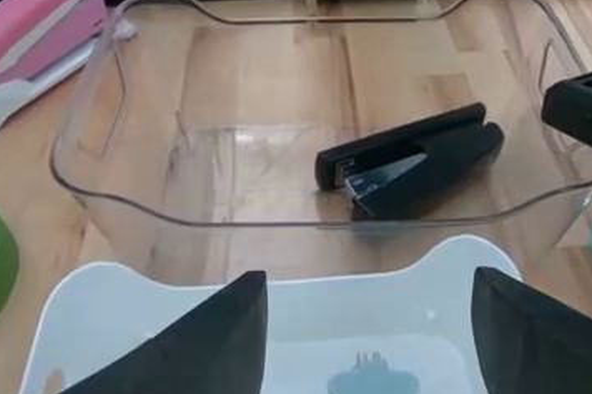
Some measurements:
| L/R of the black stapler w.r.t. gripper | right |
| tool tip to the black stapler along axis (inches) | 8.9 |
